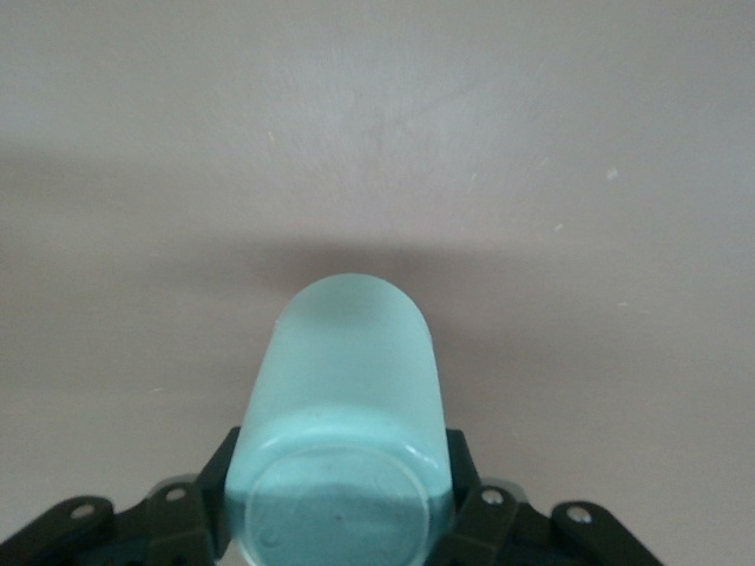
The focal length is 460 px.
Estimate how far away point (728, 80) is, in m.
0.25
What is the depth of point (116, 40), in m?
0.25
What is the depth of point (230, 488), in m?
0.11
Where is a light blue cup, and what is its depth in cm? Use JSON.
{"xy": [339, 480], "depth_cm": 10.6}
